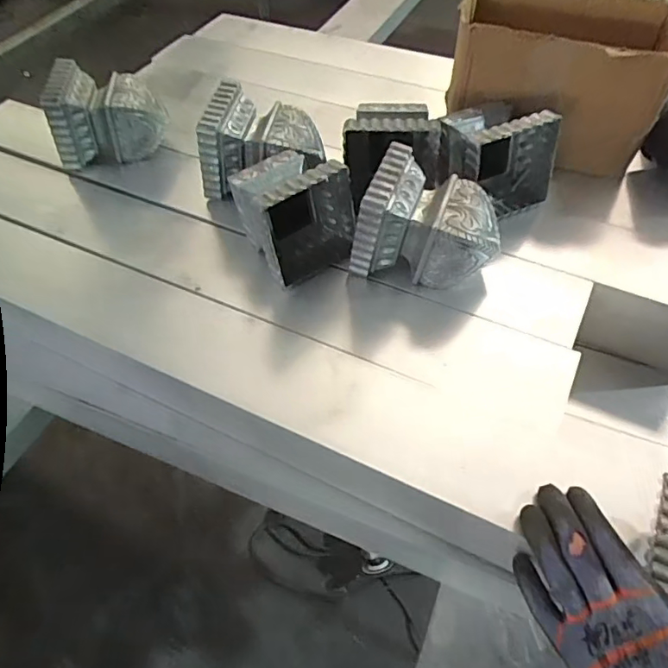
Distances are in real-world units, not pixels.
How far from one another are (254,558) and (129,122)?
0.944 metres

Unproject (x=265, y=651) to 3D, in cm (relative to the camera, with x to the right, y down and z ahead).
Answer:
(-13.9, 64.5, 106.8)

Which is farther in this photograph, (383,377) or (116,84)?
(116,84)

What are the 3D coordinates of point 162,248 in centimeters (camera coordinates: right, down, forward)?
(-20.8, -10.4, 63.8)

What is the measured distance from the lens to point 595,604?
38.1cm

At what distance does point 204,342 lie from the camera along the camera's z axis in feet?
1.803

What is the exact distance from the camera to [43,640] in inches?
44.35

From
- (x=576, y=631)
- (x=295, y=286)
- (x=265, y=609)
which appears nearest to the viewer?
(x=576, y=631)

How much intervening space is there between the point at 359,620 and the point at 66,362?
0.818m

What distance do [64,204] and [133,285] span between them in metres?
0.190

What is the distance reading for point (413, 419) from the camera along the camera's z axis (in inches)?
19.31

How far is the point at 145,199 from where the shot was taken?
0.698 m

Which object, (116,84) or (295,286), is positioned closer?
(295,286)

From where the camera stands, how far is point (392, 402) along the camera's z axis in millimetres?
500

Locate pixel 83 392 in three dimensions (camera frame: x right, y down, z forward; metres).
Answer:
(-0.307, 0.071, 0.644)

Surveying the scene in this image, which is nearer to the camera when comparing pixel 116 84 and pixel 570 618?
pixel 570 618

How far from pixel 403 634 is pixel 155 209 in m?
0.957

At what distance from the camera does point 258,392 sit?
0.507 m

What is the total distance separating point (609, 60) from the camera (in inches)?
21.81

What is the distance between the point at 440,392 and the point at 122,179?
0.531m

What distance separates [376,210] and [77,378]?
0.426 metres

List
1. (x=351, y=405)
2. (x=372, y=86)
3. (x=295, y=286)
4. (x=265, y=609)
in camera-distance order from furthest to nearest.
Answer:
(x=265, y=609) > (x=372, y=86) > (x=295, y=286) > (x=351, y=405)

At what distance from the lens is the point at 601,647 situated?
371mm
